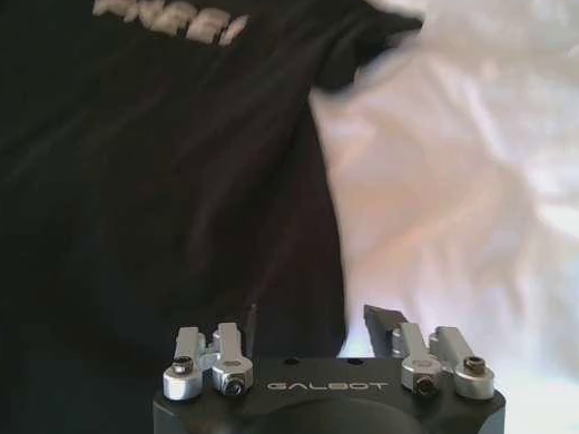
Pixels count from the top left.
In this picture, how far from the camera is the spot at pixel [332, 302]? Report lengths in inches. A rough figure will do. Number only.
11
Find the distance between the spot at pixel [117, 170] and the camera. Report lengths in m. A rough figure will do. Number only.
0.31
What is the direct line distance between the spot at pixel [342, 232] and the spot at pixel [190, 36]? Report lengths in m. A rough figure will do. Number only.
0.29
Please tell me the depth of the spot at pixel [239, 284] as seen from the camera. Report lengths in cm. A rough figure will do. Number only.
28
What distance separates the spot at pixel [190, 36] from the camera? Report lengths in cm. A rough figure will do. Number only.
45
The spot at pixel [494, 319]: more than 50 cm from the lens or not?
Nope.
